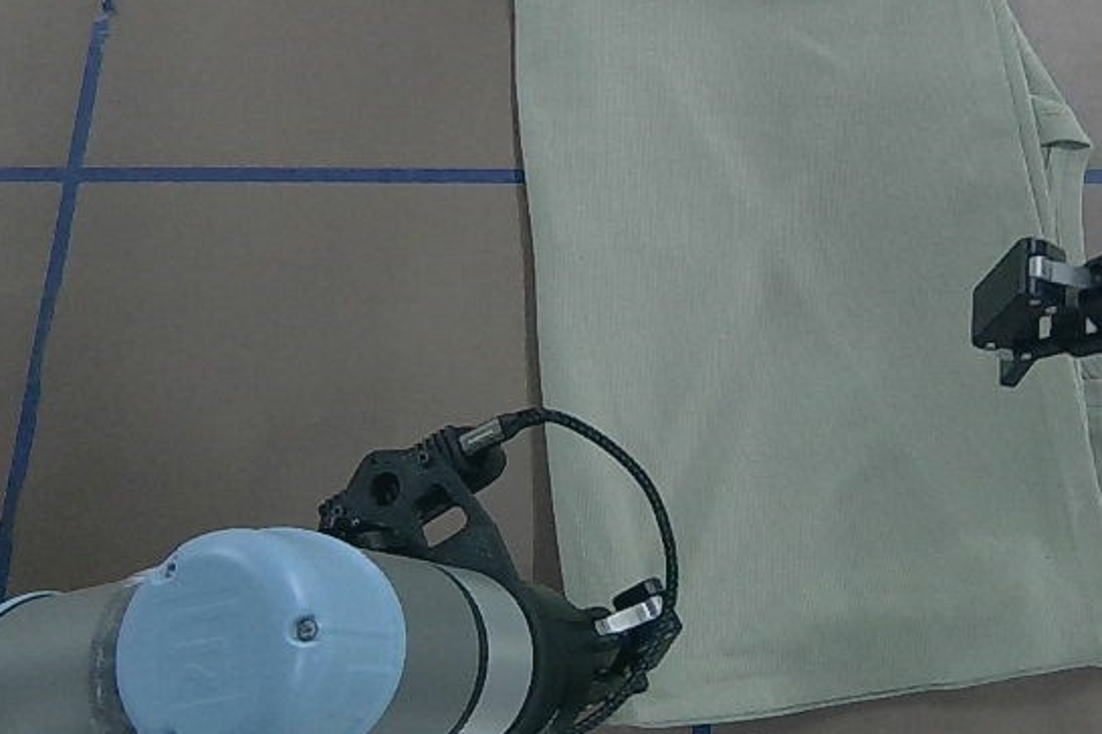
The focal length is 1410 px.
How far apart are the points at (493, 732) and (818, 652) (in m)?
0.280
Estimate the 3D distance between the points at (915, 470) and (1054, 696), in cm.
14.8
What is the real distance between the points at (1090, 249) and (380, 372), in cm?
44.5
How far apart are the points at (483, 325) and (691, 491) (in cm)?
16.7
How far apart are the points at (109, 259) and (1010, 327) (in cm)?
57.2
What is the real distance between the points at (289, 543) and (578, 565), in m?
0.373
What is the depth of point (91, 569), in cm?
80.4
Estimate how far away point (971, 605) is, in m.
0.785
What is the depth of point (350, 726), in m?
0.444
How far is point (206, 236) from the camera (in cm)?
88.6
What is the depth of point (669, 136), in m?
0.897
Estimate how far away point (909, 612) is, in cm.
78.6
